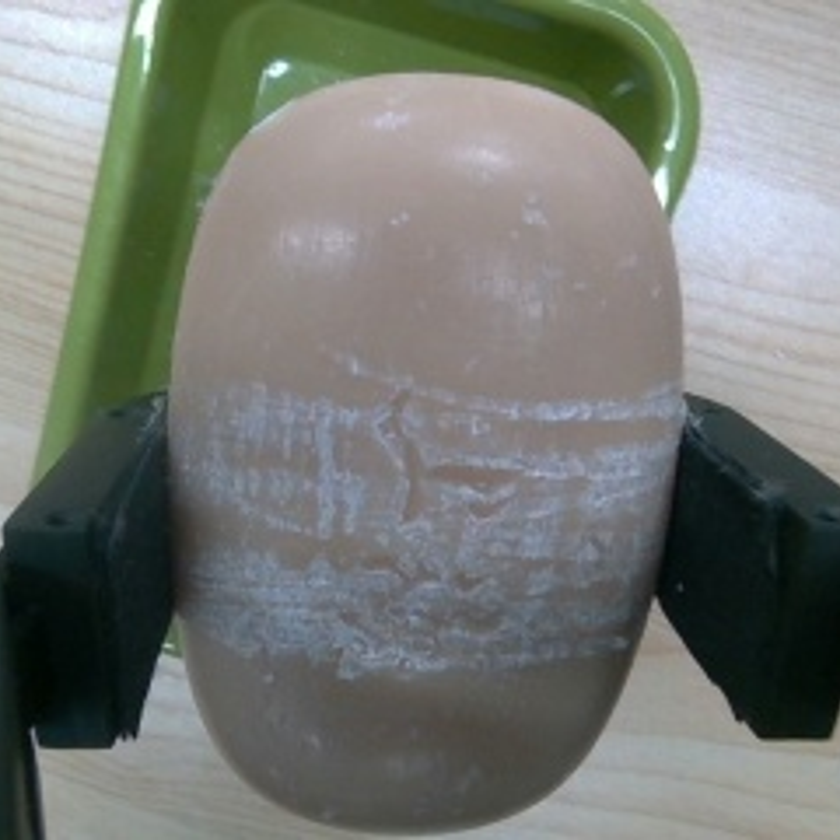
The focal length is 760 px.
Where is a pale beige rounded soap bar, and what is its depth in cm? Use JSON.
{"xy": [425, 369], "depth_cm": 7.2}
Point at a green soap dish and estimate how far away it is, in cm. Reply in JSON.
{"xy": [225, 57], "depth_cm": 13.4}
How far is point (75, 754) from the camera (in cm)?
18.7
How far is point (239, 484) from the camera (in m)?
0.08
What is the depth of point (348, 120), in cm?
7.5
